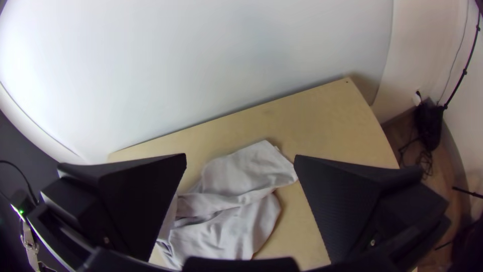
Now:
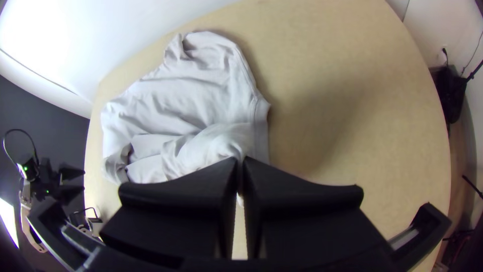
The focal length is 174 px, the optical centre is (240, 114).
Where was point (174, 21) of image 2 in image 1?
[190, 118]
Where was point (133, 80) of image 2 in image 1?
hidden
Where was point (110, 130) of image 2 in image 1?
hidden
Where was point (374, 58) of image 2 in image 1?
[352, 157]
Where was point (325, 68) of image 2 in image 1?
hidden
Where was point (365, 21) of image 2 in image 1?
[346, 126]
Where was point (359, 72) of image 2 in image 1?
hidden
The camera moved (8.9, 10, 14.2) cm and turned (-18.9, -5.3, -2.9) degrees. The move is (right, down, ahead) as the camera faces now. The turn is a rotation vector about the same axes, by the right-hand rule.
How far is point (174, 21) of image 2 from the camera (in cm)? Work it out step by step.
Match in image 1: (190, 118)
Lens distortion: too large to triangulate
Depth ≈ 48.3 cm
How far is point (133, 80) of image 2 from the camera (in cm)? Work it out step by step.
Match in image 1: hidden, so can't triangulate
Depth ≈ 49.8 cm
